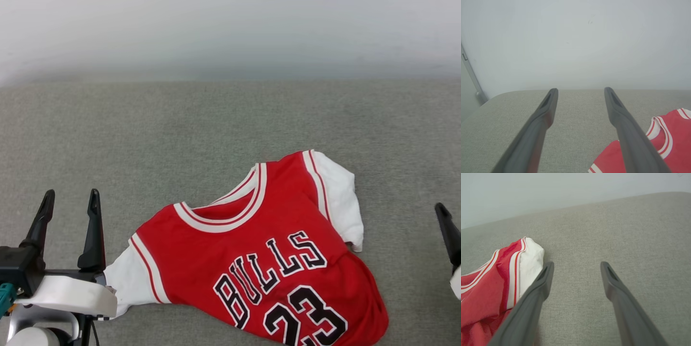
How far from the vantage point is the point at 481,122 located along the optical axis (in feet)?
1.146

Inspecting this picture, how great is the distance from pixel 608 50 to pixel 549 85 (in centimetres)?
38.1

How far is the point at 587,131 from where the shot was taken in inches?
11.47

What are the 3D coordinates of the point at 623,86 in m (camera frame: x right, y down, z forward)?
(0.274, 0.000, 0.657)

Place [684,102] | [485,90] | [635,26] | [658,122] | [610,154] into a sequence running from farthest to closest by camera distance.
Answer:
[485,90] > [635,26] > [684,102] > [658,122] > [610,154]

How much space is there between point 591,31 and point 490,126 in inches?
20.34

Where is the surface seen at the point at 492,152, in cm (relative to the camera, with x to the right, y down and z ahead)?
(-18.0, 14.2, 26.3)

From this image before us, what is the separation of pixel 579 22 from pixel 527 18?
0.240 m

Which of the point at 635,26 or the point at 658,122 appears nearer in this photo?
the point at 658,122

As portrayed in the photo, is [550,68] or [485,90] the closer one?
[550,68]

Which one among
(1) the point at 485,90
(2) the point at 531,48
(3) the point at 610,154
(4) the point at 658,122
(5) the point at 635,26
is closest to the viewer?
(3) the point at 610,154

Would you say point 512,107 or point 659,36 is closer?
point 512,107

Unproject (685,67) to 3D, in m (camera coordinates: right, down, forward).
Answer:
(0.602, -0.103, 0.572)

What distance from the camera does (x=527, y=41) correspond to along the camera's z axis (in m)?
0.585

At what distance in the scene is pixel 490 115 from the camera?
1.237 ft

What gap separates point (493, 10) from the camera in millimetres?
529

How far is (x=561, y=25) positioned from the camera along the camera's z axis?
536 mm

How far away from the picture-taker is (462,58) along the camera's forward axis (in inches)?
24.59

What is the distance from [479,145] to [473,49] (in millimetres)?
573

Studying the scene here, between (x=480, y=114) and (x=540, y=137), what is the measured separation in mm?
430

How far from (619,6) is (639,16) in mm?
100

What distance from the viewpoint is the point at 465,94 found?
2.126 feet

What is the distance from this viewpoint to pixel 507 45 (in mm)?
602
